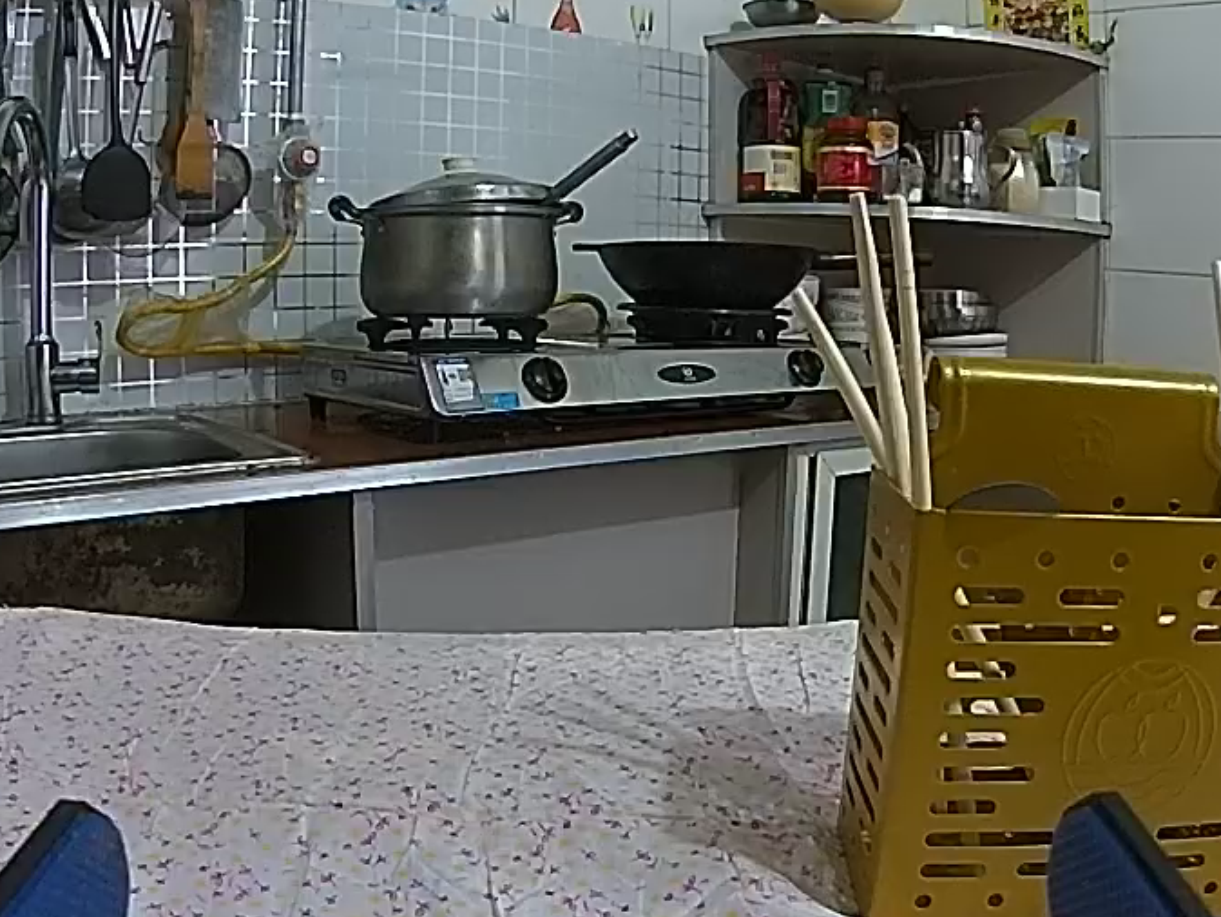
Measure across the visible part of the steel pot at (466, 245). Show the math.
Physical size ≈ 18.0 cm
Edges: (482, 171), (506, 318)
Size in the image = √((506 − 482)² + (318 − 171)²) = 149 px
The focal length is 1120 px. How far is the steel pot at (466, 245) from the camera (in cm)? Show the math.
Distance from the camera = focal length × physical size ÷ size in the image = 1120 × 18.0 ÷ 149 = 135.3 cm
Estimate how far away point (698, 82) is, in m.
1.988
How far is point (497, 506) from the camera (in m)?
1.213
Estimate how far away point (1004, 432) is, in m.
0.357
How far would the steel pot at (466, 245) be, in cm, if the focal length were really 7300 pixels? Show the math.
Distance from the camera = focal length × physical size ÷ size in the image = 7300 × 18.0 ÷ 149 = 881.9 cm
